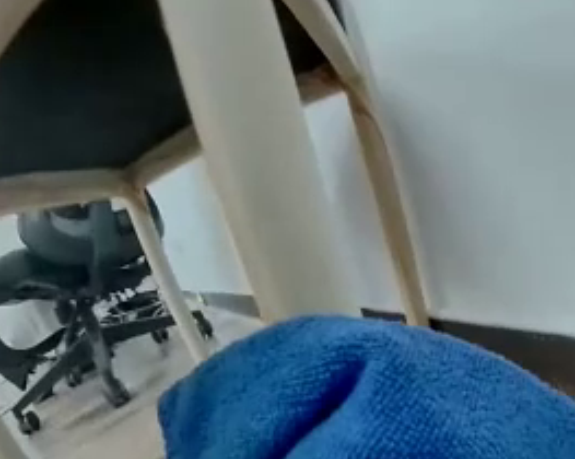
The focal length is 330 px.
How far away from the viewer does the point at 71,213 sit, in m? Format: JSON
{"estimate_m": 0.799}
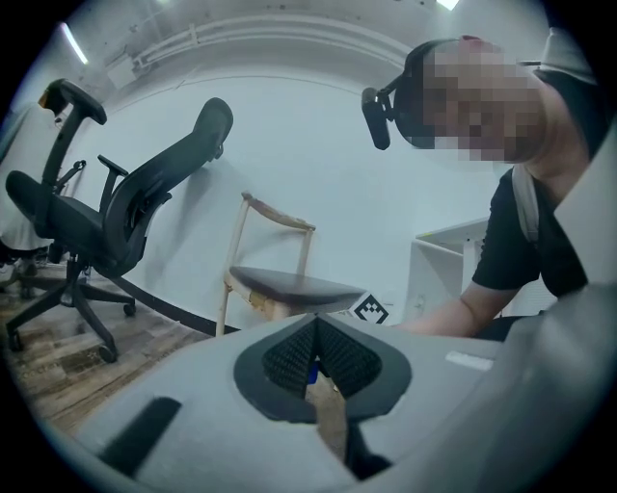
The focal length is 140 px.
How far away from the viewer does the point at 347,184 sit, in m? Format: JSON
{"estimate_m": 0.828}
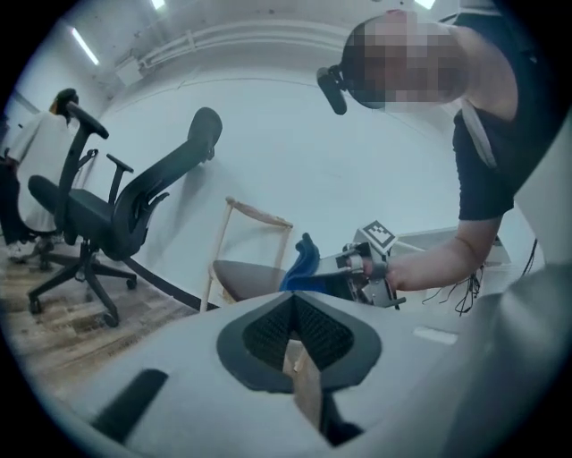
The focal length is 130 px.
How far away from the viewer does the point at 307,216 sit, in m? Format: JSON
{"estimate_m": 0.797}
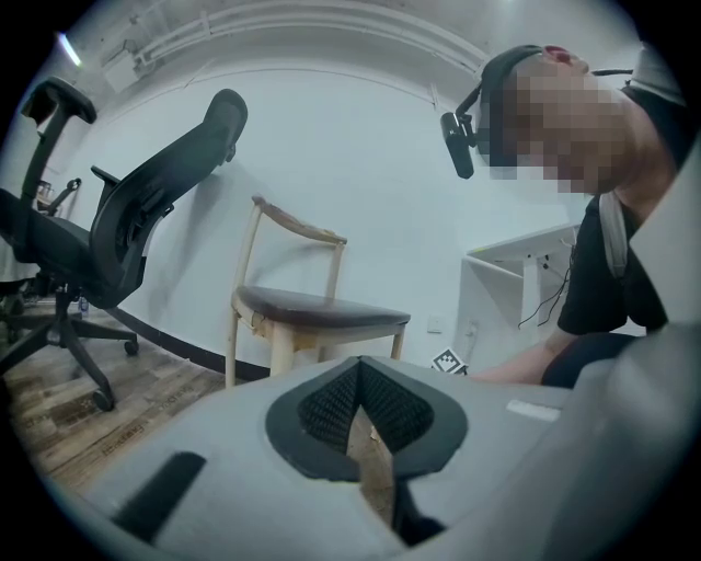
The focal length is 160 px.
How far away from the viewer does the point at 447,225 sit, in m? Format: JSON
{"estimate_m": 0.817}
